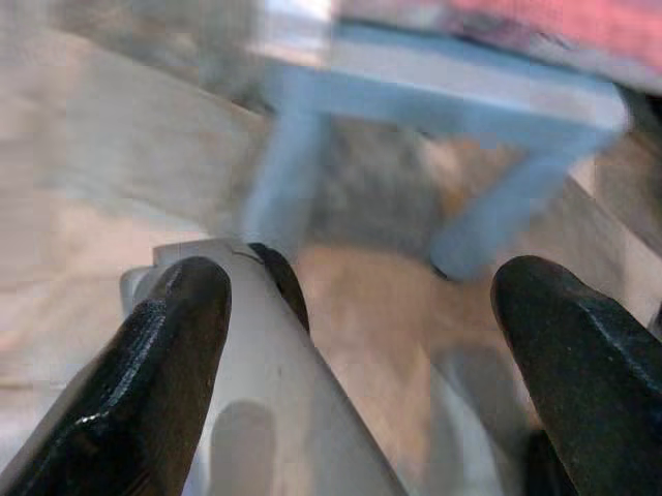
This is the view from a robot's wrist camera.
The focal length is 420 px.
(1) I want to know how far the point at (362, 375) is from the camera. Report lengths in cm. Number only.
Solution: 49.2
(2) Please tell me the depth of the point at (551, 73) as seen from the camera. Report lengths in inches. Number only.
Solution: 12.3
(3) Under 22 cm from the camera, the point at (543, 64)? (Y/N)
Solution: N
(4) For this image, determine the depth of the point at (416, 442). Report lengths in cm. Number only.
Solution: 47.8
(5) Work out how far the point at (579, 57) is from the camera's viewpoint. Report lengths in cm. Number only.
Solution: 30.4
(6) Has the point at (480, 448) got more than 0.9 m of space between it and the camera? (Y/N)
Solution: N
